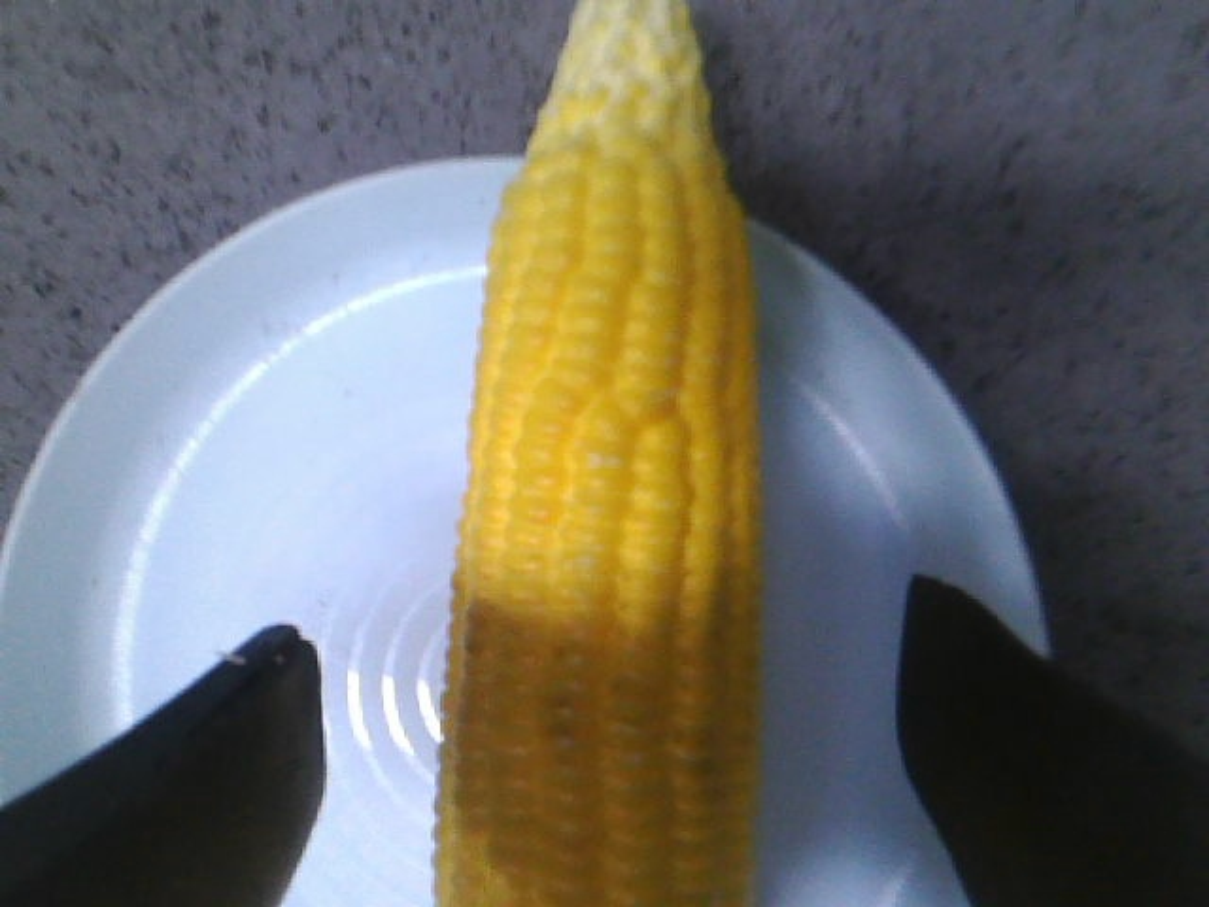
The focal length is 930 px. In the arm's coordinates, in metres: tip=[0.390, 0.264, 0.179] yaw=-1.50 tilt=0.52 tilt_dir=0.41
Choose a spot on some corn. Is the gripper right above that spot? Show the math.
Corn: at (597, 751)
Going straight down, the gripper lands at: (625, 684)
Offset right in the image ≈ -0.004 m
Offset up in the image ≈ -0.008 m
Image right, in the arm's axes = (cos(yaw), sin(yaw)) = (cos(-1.50), sin(-1.50)) = (0.071, -0.997)
Image up, in the arm's axes = (-sin(yaw), cos(yaw)) = (0.997, 0.071)
Move = offset right × image right + offset up × image up = -0.004 × (0.071, -0.997) + (-0.008) × (0.997, 0.071) = (-0.008, 0.003) m
New position = tip + move = (0.390, 0.264) + (-0.008, 0.003) = (0.382, 0.267) m
Distance to move = √((-0.008)² + 0.003²) = 0.009 m
Lined up (within 0.02 m)? 0.009 < 0.02, so yes
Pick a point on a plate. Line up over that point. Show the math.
Plate: at (250, 467)
Going straight down, the gripper lands at: (625, 684)
Offset right in the image ≈ -0.082 m
Offset up in the image ≈ 0.035 m
Image right, in the arm's axes = (cos(yaw), sin(yaw)) = (cos(-1.50), sin(-1.50)) = (0.071, -0.997)
Image up, in the arm's axes = (-sin(yaw), cos(yaw)) = (0.997, 0.071)
Move = offset right × image right + offset up × image up = -0.082 × (0.071, -0.997) + 0.035 × (0.997, 0.071) = (0.029, 0.084) m
New position = tip + move = (0.390, 0.264) + (0.029, 0.084) = (0.419, 0.348) m
Distance to move = √(0.029² + 0.084²) = 0.089 m
Lined up already (within 0.02 m)? 0.089 ≥ 0.02, so no
